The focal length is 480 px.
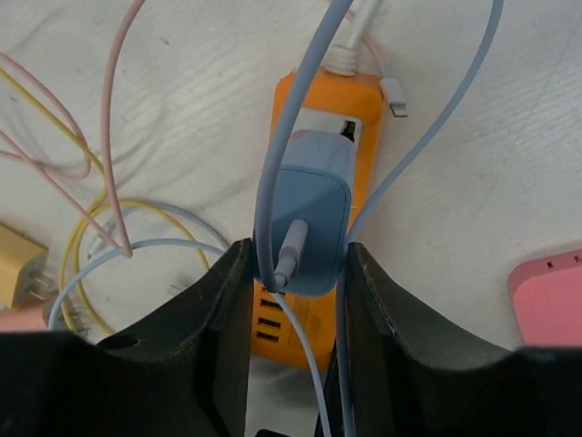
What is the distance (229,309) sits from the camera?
9.6 cm

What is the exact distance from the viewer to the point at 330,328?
249mm

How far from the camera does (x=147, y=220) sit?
0.29 m

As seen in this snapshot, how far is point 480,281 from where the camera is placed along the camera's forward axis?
0.26 metres

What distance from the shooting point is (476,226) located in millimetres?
244

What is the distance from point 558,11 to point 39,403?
235 millimetres

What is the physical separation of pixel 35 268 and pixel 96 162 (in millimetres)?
93

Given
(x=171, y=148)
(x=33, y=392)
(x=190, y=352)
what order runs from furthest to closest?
(x=171, y=148) > (x=190, y=352) > (x=33, y=392)

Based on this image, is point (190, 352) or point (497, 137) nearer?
point (190, 352)

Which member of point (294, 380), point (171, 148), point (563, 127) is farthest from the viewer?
point (294, 380)

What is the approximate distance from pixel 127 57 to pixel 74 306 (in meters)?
0.18

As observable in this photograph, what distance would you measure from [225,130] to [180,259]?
8.9 centimetres

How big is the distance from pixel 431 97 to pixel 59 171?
8.69 inches

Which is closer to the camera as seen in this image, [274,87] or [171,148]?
[274,87]

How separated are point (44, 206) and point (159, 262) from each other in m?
0.08

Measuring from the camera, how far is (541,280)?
23.0 cm

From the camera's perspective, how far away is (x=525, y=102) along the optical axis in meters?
0.21

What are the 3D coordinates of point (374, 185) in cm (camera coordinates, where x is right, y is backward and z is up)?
(4.4, -24.8, 1.7)

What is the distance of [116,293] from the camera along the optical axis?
1.047 ft

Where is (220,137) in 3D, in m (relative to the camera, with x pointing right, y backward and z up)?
(-0.038, -0.258, 0.044)

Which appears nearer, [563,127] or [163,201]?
[563,127]

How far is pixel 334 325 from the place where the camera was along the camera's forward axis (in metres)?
0.25

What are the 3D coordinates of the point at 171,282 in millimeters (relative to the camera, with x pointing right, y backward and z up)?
(-76, -305, -40)
